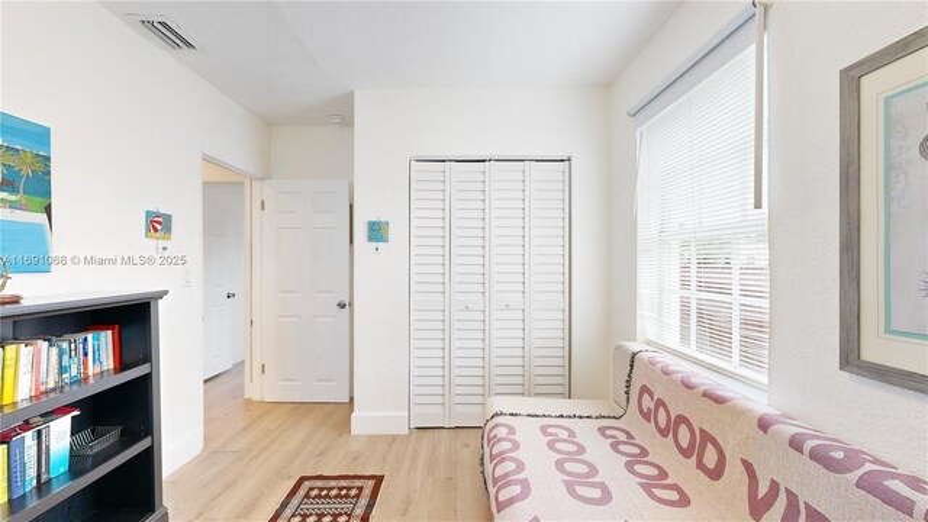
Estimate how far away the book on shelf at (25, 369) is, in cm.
139.4
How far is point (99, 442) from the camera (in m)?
1.723
